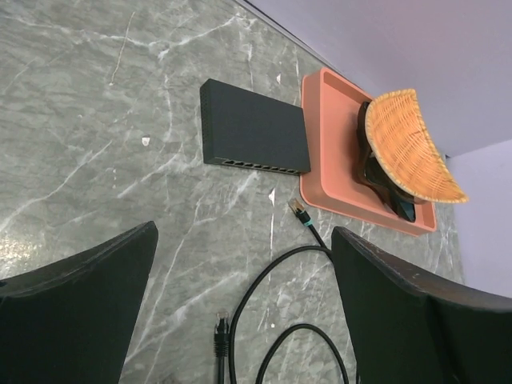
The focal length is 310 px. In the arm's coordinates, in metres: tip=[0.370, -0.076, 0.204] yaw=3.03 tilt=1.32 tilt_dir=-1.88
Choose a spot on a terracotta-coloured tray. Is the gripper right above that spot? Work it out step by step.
Terracotta-coloured tray: pixel (331, 100)
Where the gripper would land: (124, 269)
Gap right in the picture ≈ 0.287 m
Gap up in the picture ≈ 0.308 m
Picture right, in the arm's axes = (cos(yaw), sin(yaw)) = (cos(3.03), sin(3.03)) = (-0.994, 0.111)
Picture up, in the arm's axes = (-sin(yaw), cos(yaw)) = (-0.111, -0.994)
Move = gap right × picture right + gap up × picture up = 0.287 × (-0.994, 0.111) + 0.308 × (-0.111, -0.994) = (-0.319, -0.274) m
New position = tip + move = (0.370, -0.076) + (-0.319, -0.274) = (0.051, -0.350) m
Length of the move = √((-0.319)² + (-0.274)²) = 0.421 m
Lined up (within 0.02 m)? 0.421 ≥ 0.02, so no
